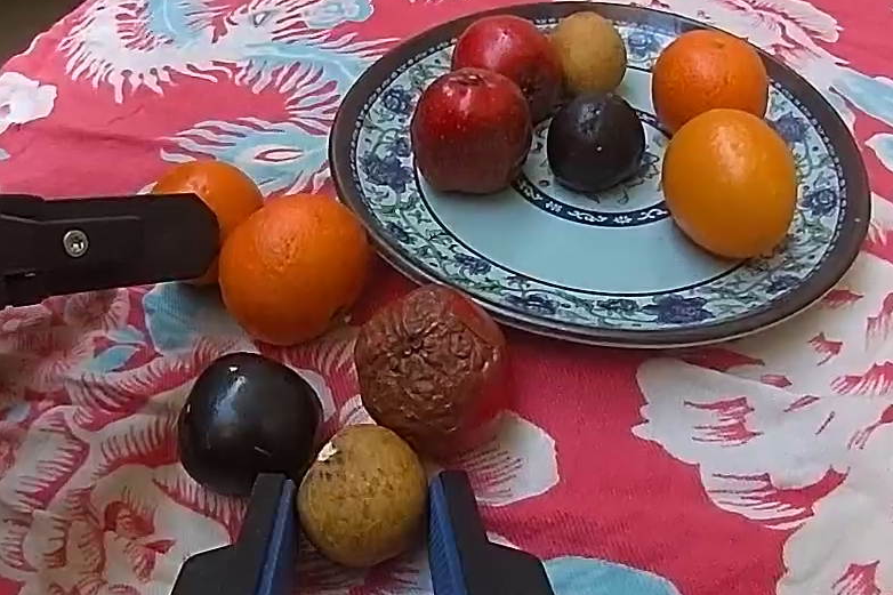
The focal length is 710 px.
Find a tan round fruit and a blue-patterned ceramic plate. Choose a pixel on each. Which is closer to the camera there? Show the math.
Tan round fruit: pixel (361, 501), depth ≈ 11.5 cm
Blue-patterned ceramic plate: pixel (595, 270), depth ≈ 16.0 cm
Compare the depths: 11.5 < 16.0
Closer to the camera: tan round fruit
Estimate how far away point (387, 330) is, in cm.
13.1
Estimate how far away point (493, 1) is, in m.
0.266
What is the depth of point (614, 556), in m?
0.118
